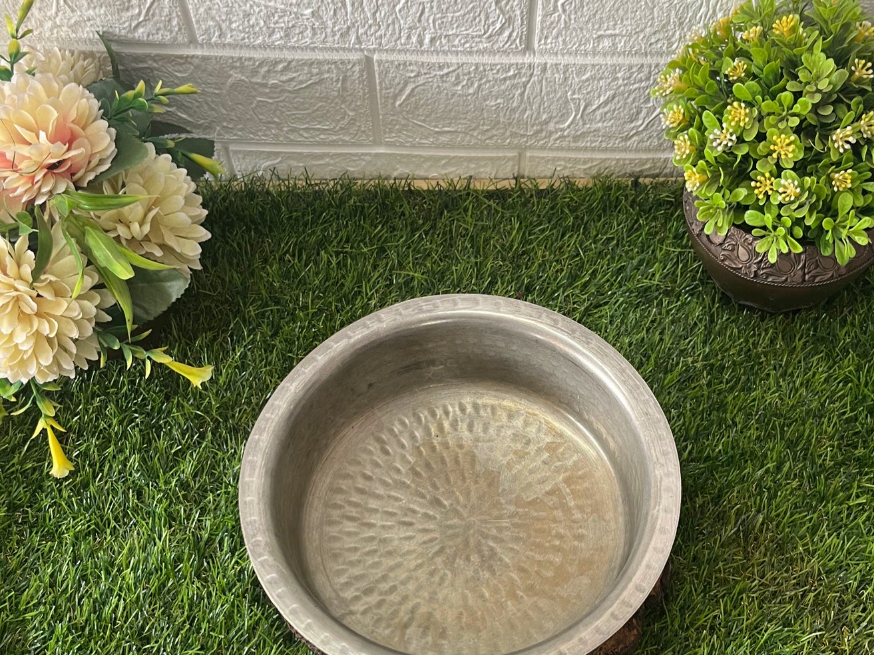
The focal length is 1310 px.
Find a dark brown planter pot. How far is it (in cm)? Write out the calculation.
Pixel: (785, 270)
Opposite edges: (699, 259), (867, 268)
Size in the image = sqrt((867 - 699)^2 + (268 - 259)^2) = 168 px
Actual size: about 11.2 cm
Depth = focal length * actual size / size in the image = 1310 * 11.2 / 168 = 87.3 cm
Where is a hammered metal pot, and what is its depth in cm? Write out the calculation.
Pixel: (460, 495)
Opposite edges: (243, 519), (678, 466)
Size in the image = sqrt((678 - 243)^2 + (519 - 466)^2) = 438 px
Actual size: about 26.6 cm
Depth = focal length * actual size / size in the image = 1310 * 26.6 / 438 = 79.6 cm
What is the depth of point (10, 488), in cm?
84.9
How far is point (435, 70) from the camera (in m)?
0.908
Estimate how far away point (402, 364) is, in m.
0.837
